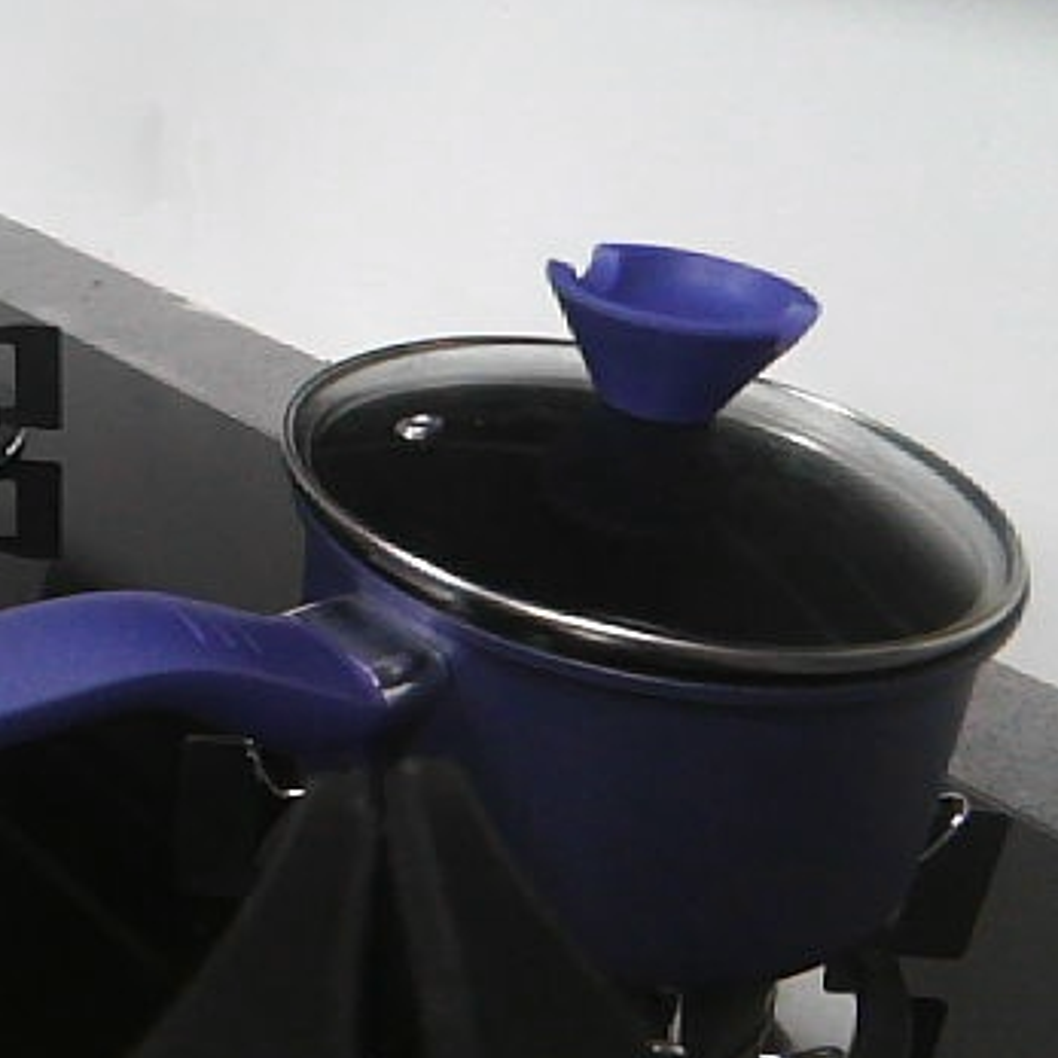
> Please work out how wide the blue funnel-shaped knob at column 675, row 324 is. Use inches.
The real width of the blue funnel-shaped knob at column 675, row 324 is roughly 1.9 inches.
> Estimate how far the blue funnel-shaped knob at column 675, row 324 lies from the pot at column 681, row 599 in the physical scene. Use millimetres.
The real-world distance between the pot at column 681, row 599 and the blue funnel-shaped knob at column 675, row 324 is approximately 59 millimetres.
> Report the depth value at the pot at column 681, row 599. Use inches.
Relative to the camera, the pot at column 681, row 599 sits at a depth of 11.8 inches.
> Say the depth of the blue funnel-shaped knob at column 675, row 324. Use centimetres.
The camera sees the blue funnel-shaped knob at column 675, row 324 at a depth of 31.7 centimetres.
